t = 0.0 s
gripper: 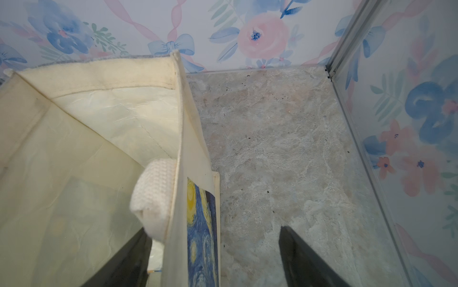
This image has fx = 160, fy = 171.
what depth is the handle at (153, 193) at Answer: 0.082 m
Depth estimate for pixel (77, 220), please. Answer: 0.194 m
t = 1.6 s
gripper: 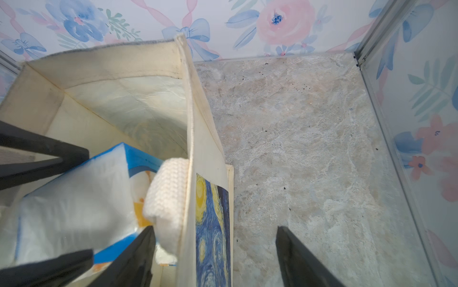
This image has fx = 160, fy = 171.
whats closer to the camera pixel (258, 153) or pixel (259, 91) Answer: pixel (258, 153)
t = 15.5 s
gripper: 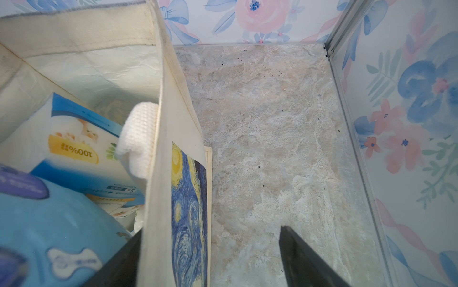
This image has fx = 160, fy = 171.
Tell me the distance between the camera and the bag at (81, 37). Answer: 0.136 m
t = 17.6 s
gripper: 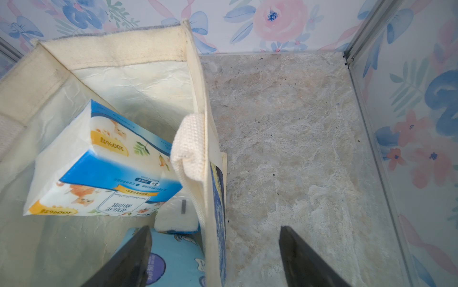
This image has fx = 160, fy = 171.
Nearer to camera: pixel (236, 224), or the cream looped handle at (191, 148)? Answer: the cream looped handle at (191, 148)
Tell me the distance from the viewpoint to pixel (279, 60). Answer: 0.499 m
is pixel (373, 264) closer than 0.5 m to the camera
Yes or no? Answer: yes
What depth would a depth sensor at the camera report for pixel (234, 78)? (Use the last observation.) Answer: 0.490 m
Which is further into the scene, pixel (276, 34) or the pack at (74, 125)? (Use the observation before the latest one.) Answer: pixel (276, 34)
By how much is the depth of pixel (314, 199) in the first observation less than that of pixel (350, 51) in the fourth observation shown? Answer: 0.143 m
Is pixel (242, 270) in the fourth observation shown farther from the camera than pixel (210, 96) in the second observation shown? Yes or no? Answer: no
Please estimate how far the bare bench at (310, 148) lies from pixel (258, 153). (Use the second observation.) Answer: 0.117 m
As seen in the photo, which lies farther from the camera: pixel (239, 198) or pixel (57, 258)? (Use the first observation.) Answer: pixel (239, 198)
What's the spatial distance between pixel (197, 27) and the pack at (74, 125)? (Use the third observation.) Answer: 0.475 m
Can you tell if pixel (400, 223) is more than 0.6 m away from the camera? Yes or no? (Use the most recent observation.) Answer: no
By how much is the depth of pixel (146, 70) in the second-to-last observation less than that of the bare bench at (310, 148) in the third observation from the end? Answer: 0.202 m
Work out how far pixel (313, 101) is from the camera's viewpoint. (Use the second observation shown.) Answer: 0.415 m
